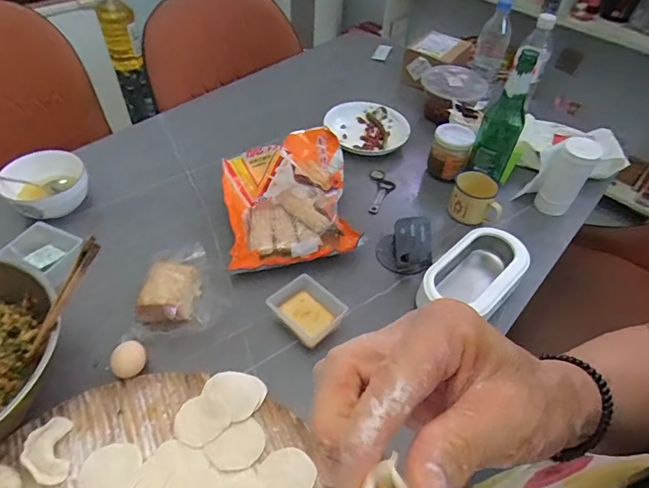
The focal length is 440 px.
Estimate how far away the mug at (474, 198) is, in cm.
78.0
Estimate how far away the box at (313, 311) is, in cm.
61.7
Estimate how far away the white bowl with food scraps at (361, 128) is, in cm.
94.0
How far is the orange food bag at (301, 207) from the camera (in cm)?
73.2
